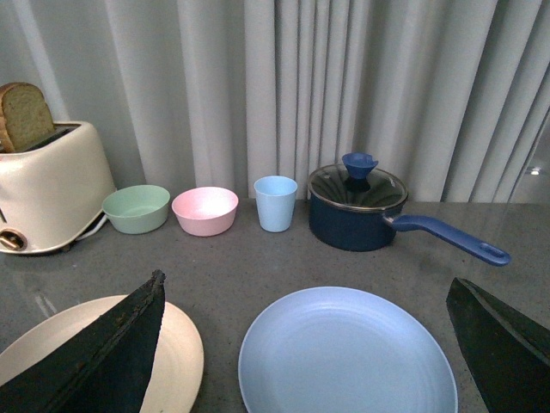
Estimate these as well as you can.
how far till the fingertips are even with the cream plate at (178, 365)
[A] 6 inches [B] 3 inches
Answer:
A
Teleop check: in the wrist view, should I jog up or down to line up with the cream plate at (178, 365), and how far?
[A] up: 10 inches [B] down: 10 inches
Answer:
B
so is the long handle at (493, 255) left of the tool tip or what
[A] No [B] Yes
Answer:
A
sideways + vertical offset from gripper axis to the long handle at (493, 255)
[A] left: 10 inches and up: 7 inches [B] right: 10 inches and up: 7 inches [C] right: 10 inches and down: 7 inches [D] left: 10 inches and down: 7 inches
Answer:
C
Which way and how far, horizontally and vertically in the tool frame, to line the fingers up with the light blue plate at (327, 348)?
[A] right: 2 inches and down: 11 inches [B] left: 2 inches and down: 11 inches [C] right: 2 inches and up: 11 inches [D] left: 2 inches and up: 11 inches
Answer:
A
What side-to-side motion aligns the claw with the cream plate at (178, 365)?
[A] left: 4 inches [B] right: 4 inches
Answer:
A
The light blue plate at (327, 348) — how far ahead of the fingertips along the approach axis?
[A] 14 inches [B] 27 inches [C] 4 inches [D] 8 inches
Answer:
D
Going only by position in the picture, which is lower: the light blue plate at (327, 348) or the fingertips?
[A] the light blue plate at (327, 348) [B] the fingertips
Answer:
A
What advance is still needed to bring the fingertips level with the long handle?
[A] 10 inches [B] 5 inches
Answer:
A
